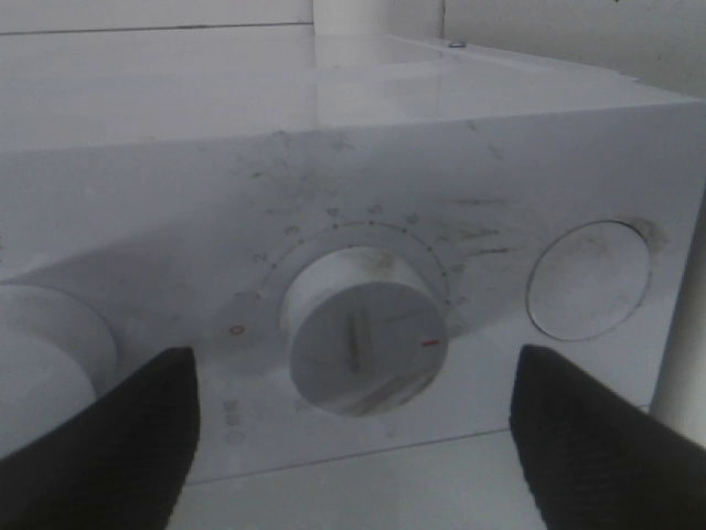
The spot at pixel (127, 412) or the spot at pixel (675, 83), which one's closer?
(A) the spot at pixel (127, 412) (B) the spot at pixel (675, 83)

A

How far from the camera would you say the spot at pixel (171, 407) is?
(A) 109.0 cm (B) 22.7 cm (C) 49.7 cm (D) 10.3 cm

D

Which one is closer up, the spot at pixel (616, 358) or the spot at pixel (371, 284)?
(A) the spot at pixel (371, 284) (B) the spot at pixel (616, 358)

A

